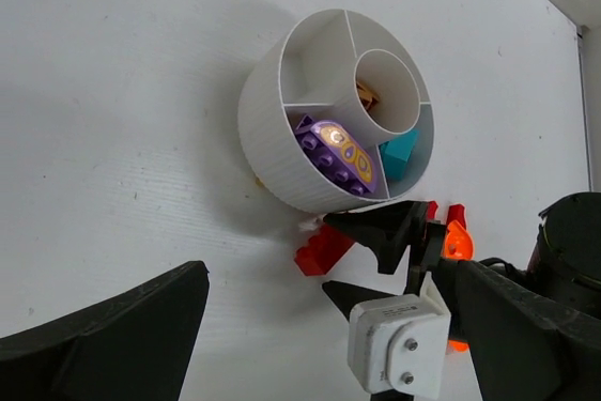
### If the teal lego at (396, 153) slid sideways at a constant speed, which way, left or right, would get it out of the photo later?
left

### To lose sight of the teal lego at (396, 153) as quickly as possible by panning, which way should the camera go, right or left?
left

